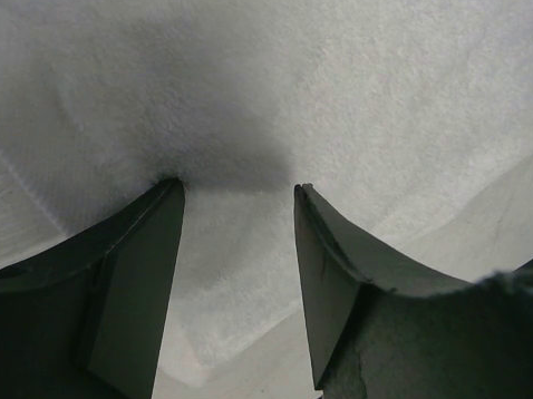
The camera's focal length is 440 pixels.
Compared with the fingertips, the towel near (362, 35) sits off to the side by 4.3 cm right.
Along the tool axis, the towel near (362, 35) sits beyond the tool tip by 4.2 cm.
